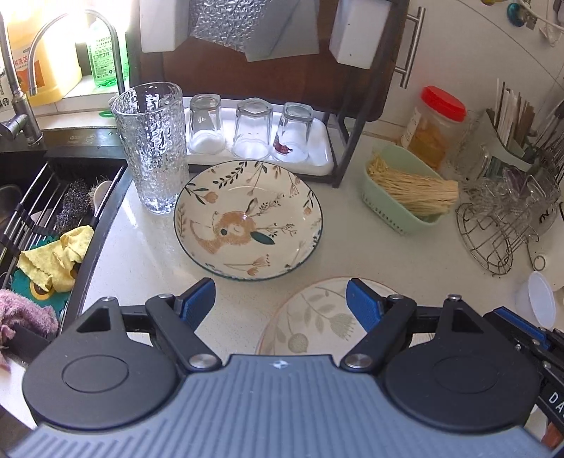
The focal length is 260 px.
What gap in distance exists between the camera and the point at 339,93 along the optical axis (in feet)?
1.181

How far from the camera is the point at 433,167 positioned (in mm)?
440

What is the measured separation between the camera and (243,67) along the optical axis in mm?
327

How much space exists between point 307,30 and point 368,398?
314 millimetres

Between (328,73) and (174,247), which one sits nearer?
(174,247)

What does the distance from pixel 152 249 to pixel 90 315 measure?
24.1 cm

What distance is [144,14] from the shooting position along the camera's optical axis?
0.601ft

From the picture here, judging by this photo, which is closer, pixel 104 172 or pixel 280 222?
pixel 280 222

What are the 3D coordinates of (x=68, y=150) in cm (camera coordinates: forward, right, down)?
(37.9, -41.8, -13.9)

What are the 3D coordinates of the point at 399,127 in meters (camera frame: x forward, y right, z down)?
(0.488, 0.244, -0.197)

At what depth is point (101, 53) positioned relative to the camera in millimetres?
367

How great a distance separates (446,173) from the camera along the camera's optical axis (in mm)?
460

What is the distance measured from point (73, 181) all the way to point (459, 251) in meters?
0.720

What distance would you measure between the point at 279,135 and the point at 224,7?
0.217 metres

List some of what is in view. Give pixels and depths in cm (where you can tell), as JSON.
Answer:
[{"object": "tall textured glass", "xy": [151, 148]}, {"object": "sink rack", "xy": [42, 211]}, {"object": "rabbit bowl", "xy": [249, 218], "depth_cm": 33.7}, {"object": "leaf plate", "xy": [310, 317], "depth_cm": 24.8}, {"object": "white counter", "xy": [140, 267], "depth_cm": 28.0}, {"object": "yellow cloth", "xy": [56, 257], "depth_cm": 29.9}]

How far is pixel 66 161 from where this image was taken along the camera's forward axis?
376 mm

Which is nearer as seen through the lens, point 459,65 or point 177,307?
point 177,307

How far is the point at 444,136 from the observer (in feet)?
1.273
